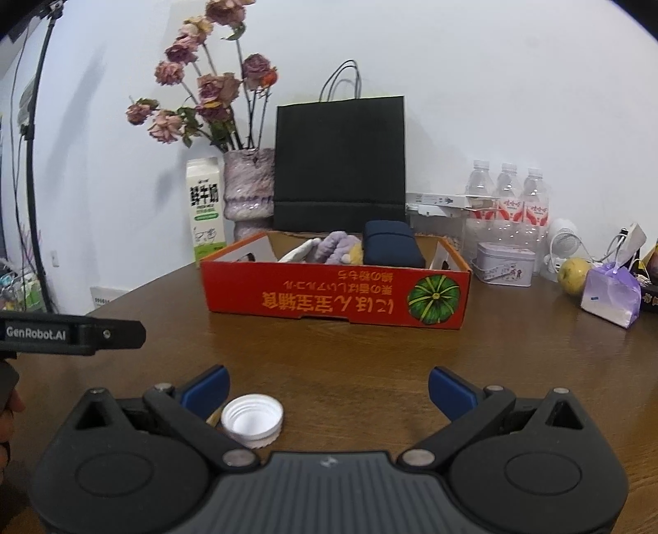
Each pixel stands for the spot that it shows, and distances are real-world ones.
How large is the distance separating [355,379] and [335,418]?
0.05 meters

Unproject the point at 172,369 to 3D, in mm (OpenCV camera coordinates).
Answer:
(-153, 70, 264)

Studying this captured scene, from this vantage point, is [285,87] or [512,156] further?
[285,87]

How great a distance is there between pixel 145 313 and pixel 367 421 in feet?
1.17

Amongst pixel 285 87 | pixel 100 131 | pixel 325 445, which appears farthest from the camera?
pixel 100 131

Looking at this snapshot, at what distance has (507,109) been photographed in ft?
1.56

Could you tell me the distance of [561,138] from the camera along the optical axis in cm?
45.6

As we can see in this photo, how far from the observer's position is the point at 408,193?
1.724 feet

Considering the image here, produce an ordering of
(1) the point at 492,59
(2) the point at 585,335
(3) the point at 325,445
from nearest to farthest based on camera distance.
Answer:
1. (3) the point at 325,445
2. (2) the point at 585,335
3. (1) the point at 492,59

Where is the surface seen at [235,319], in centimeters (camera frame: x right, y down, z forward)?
(-12.0, 2.8, 37.1)

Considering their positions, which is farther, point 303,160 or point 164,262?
point 164,262

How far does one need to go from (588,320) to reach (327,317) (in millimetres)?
393

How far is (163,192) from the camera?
30.21 inches

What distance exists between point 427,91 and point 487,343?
529 mm

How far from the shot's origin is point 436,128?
54.0cm

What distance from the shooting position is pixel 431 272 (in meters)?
0.31

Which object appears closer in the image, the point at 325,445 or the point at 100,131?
the point at 325,445

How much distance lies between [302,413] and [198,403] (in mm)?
131

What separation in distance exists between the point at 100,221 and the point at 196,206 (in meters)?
0.68

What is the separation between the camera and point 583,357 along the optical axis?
25.3cm

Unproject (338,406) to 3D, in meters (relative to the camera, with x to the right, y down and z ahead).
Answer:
(0.006, 0.083, 0.224)

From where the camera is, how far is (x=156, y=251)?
846mm

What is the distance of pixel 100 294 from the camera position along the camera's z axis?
1004mm
